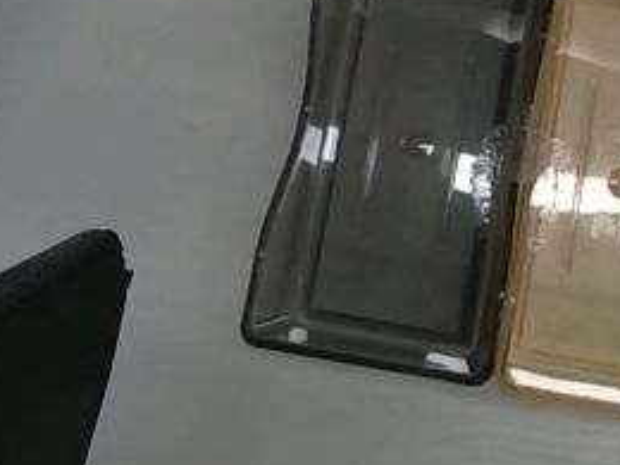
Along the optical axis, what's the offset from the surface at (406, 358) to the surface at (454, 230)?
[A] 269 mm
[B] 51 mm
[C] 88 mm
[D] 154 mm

[B] 51 mm

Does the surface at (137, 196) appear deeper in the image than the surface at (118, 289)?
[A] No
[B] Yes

[B] Yes

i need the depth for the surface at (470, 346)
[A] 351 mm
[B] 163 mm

[A] 351 mm

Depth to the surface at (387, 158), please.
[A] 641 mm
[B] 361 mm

[B] 361 mm

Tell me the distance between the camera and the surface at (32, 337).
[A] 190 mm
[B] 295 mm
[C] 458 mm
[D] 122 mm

[D] 122 mm

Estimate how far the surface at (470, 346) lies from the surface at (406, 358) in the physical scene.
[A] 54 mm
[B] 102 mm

[A] 54 mm

